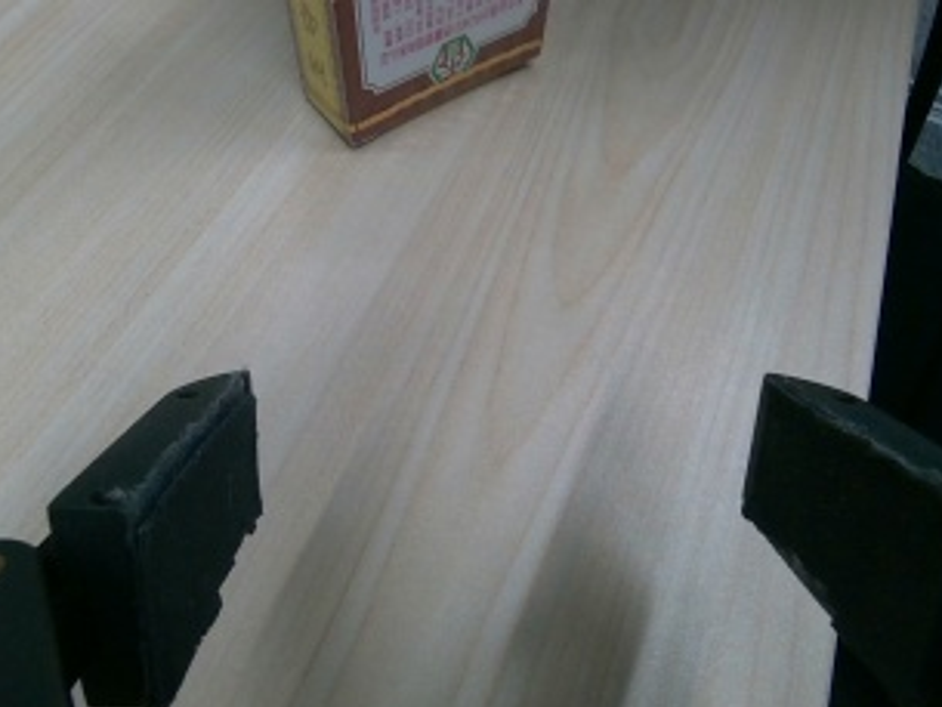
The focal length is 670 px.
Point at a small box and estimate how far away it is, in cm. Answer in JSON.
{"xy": [396, 54], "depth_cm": 15.2}
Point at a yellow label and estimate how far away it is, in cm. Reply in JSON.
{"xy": [316, 60], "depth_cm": 15.3}
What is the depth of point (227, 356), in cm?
13.7
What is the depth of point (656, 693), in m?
0.12
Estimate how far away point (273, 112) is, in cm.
16.7
